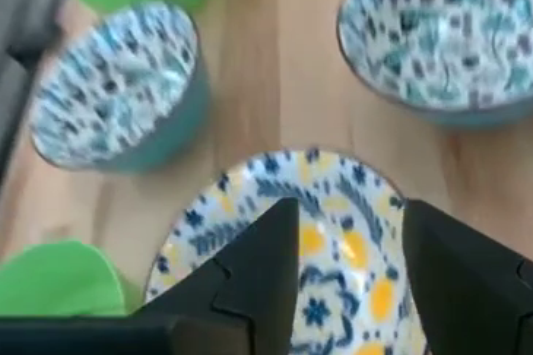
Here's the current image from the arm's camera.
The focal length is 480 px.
The displacement from the fingertips to the yellow-patterned bowl @ (357, 336) in the end-effector frame is 0.5 inches to the right, 3.8 inches down and 2.6 inches forward.
Viewed through the wrist-mounted camera, the teal patterned bowl @ (476, 15) is displaced vertically from the gripper's boresight by 1.1 inches up.
The horizontal and vertical correction to target the green bowl @ (59, 279) is 5.9 inches to the left and 4.5 inches down.
Measured from the fingertips, the teal-patterned mini bowl @ (120, 105) is 10.5 inches away.
In the gripper's forward direction, the gap from the tips to the teal patterned bowl @ (476, 15) measures 6.9 inches.
For the fingers to line up with the teal patterned bowl @ (476, 15), the hand should shift 3.3 inches to the right.
